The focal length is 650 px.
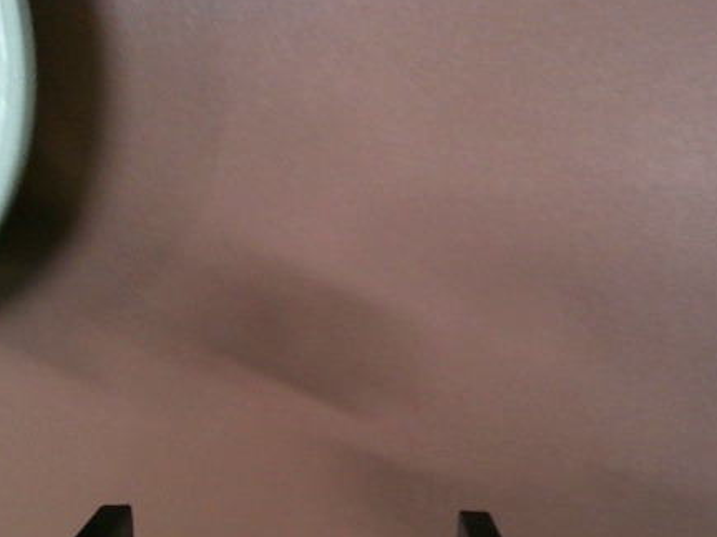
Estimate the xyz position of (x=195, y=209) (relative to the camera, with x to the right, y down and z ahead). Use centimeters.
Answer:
(-5.4, -1.9, 21.1)

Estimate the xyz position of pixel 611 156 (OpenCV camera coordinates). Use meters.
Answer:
(0.074, -0.032, 0.192)

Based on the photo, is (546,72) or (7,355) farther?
(7,355)

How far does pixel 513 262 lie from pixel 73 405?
0.169m

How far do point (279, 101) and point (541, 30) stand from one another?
7.8 cm

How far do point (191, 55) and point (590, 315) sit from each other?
0.148m

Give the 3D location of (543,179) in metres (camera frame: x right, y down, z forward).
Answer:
(0.055, -0.026, 0.196)

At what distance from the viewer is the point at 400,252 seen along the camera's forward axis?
207 mm

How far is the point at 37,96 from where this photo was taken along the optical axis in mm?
208

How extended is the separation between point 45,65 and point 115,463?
0.478 feet

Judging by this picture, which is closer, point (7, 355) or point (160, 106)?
point (160, 106)

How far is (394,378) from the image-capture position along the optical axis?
21.8 centimetres

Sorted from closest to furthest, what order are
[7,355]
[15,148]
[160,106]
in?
[15,148]
[160,106]
[7,355]

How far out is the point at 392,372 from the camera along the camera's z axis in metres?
0.218

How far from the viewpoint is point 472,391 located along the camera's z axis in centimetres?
21.6

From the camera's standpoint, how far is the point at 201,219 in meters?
0.212

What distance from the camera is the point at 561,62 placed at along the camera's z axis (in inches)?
7.37

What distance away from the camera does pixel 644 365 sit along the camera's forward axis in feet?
0.677

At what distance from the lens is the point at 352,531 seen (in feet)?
0.776

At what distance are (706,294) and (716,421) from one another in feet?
0.145

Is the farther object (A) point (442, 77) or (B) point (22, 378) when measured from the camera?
(B) point (22, 378)

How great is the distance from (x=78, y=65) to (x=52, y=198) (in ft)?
0.148

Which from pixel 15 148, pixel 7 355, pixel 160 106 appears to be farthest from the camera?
pixel 7 355
